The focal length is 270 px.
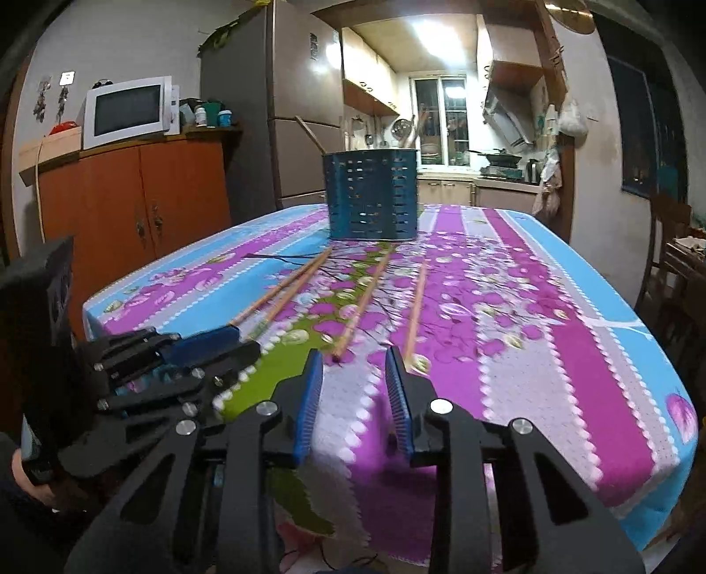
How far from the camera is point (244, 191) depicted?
1.107m

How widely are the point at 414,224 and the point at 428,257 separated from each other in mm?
94

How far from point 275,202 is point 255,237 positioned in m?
0.620

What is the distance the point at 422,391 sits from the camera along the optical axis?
8.7 cm

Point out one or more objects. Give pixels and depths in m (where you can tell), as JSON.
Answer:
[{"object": "orange cabinet", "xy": [141, 199], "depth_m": 0.680}, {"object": "microwave", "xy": [128, 111]}, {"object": "tall refrigerator", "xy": [283, 115], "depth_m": 0.910}]

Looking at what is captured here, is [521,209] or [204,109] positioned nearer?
[204,109]

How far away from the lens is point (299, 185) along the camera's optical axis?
109.5 centimetres

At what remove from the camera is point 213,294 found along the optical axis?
270 millimetres

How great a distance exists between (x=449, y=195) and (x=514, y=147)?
99.5 cm

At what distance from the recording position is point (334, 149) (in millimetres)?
1268

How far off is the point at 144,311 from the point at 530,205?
1862 millimetres

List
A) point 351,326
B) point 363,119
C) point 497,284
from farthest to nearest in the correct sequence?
1. point 363,119
2. point 497,284
3. point 351,326

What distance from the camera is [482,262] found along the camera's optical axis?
0.299 m

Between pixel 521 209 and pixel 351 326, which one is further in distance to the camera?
pixel 521 209

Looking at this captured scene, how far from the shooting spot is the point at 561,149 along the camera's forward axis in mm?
1001

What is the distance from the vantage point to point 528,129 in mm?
1578

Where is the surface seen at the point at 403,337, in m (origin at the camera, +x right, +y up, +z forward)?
(0.034, -0.031, 0.181)

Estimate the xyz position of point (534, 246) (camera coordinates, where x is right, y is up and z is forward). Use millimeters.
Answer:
(285, 72, 356)
